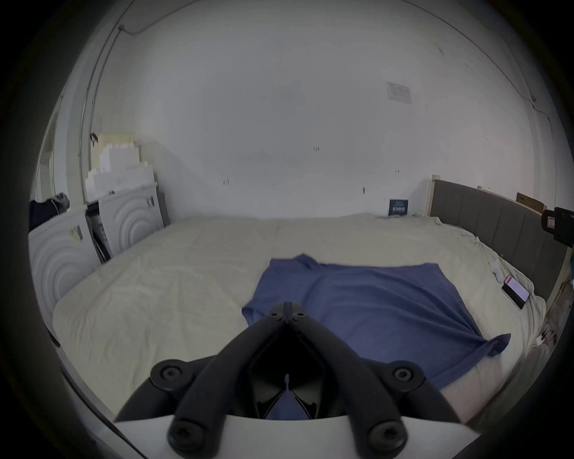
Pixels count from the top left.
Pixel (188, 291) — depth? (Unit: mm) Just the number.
438

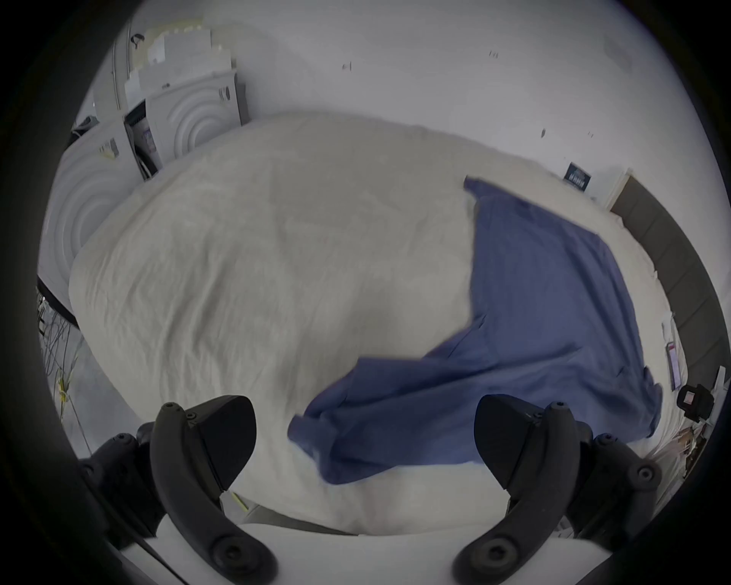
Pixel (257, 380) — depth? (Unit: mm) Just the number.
169

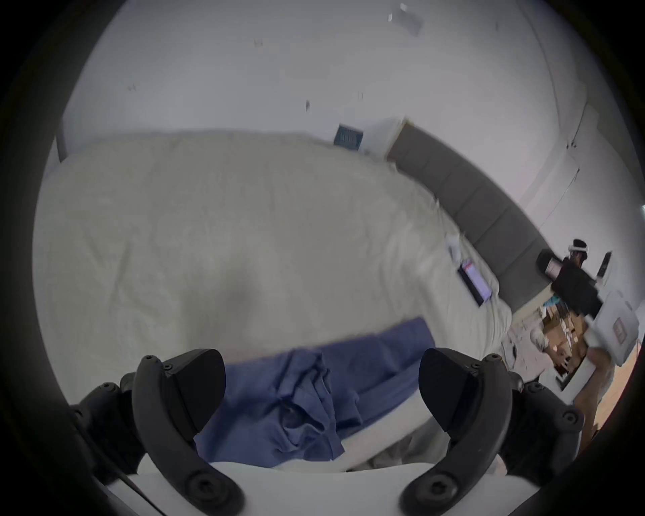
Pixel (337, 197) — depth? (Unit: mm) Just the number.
515

